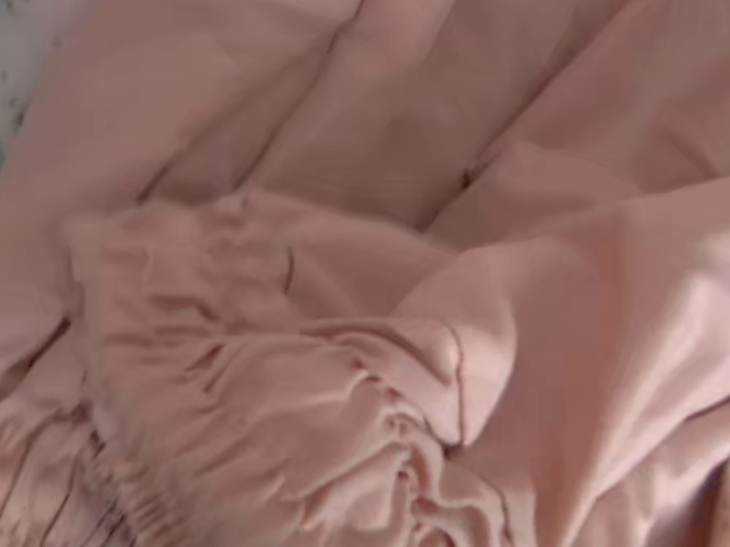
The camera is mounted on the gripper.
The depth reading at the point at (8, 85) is 19.8 cm.
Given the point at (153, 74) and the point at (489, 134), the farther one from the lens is the point at (489, 134).
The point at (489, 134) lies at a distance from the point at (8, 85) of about 16.8 cm.
